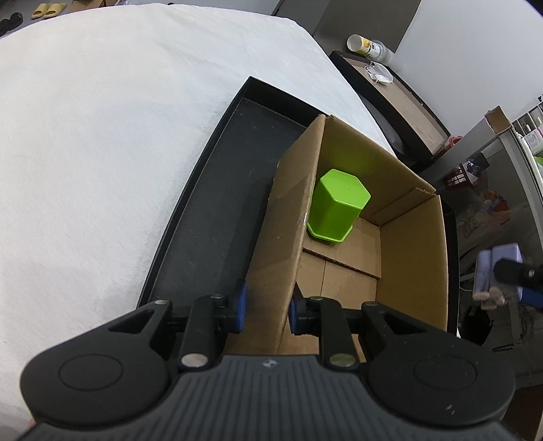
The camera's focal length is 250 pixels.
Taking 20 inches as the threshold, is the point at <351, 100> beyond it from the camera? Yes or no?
No.

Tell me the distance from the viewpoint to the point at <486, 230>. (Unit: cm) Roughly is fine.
49

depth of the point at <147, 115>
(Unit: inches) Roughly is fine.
9

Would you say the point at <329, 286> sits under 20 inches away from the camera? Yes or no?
Yes.

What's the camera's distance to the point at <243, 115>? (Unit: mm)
273

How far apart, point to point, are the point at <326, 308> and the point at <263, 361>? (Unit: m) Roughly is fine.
0.04

